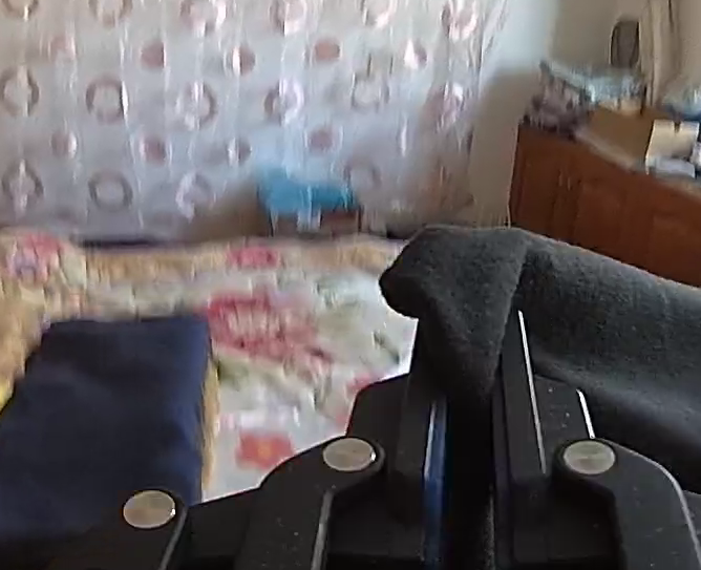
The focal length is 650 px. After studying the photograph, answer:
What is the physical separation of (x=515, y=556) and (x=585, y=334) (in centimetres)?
7.2

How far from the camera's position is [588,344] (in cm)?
13.2

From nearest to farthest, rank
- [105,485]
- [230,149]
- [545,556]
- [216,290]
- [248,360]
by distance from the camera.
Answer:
[545,556]
[105,485]
[248,360]
[216,290]
[230,149]

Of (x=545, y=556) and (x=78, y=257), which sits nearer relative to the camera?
(x=545, y=556)

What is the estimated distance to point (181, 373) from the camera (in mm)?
512

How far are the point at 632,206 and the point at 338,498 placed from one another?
2036mm

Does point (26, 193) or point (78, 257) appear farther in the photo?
point (26, 193)

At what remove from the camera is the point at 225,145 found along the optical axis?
217.9 centimetres

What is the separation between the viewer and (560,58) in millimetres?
2407

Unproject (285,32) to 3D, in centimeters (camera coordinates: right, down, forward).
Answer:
(-23.8, -84.0, 207.6)

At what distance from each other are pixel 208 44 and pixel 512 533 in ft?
7.117

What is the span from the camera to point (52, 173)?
2039mm

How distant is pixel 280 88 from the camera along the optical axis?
84.85 inches

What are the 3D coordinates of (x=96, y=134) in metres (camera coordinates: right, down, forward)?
(-0.872, -0.464, 2.032)

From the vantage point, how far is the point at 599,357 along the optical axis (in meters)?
0.132

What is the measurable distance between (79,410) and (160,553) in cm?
44.1

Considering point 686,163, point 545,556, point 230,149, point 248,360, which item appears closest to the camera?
point 545,556

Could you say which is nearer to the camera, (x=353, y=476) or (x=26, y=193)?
(x=353, y=476)

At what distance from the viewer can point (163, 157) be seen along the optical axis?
213.3 cm

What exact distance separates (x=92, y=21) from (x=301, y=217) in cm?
95.5

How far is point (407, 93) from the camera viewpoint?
2.266 m

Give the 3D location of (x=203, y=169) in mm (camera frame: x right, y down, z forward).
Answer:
(-517, -382, 2190)

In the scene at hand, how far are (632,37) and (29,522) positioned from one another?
2542 millimetres
